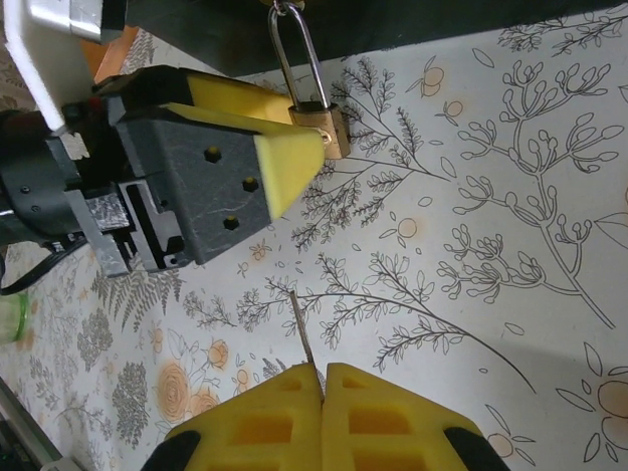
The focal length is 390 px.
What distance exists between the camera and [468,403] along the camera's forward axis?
14.7 cm

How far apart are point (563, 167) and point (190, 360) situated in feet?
0.78

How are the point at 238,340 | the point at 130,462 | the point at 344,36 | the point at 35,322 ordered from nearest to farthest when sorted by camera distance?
the point at 344,36 < the point at 238,340 < the point at 130,462 < the point at 35,322

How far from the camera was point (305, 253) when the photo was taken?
0.689 ft

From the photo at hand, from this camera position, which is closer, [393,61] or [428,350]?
[428,350]

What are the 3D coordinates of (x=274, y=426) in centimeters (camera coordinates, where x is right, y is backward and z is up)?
(-0.7, -7.2, -3.5)

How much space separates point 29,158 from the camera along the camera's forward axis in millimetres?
156

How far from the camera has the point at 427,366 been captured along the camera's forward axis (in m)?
0.16

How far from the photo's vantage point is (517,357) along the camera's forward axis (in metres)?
0.14

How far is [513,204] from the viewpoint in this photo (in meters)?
0.15

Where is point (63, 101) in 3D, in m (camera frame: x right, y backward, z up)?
(-0.096, -0.149, 0.051)

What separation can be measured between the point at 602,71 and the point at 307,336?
0.540ft

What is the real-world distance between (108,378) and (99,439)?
51 mm

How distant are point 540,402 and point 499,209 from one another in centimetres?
7.0

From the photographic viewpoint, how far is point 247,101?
21.1cm

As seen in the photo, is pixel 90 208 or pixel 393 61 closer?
pixel 90 208

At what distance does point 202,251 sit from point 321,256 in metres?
0.07

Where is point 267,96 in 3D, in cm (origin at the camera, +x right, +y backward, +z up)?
(-2.5, -21.2, 7.5)

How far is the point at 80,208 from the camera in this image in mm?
143

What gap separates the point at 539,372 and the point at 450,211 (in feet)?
0.22

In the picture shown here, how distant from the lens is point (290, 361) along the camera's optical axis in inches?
8.12

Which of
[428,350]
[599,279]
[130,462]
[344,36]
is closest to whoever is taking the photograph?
[599,279]

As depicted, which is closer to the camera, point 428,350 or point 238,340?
point 428,350
